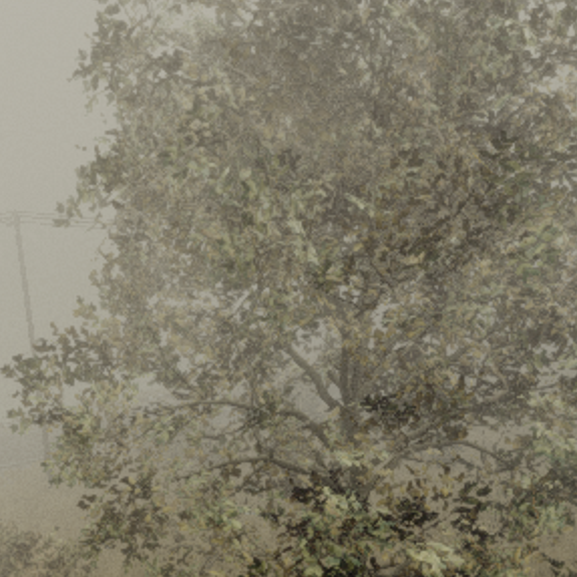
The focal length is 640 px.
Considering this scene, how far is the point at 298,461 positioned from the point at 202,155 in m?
8.70

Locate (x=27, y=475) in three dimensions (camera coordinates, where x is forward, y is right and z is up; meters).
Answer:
(28.22, -12.49, -8.90)

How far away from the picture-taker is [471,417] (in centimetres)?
1478

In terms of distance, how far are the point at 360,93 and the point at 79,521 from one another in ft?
64.3

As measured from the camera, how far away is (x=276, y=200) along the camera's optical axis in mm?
8157

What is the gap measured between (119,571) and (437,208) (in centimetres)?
1543

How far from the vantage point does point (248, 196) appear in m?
7.86

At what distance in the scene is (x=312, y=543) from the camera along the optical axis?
8284 millimetres

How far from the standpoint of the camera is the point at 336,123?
922cm

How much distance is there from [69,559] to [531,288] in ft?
39.2

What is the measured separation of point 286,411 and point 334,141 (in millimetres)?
4649

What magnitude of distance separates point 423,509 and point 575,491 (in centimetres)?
564

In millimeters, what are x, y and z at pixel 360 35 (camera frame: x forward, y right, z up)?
(8461, 735, 2838)

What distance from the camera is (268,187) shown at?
8.04 metres

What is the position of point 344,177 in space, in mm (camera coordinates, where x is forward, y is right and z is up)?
(8909, 635, 1321)

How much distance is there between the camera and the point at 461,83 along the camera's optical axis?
8.35m

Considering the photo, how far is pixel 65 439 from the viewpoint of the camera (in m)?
10.7

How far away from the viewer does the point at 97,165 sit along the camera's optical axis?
28.0 ft
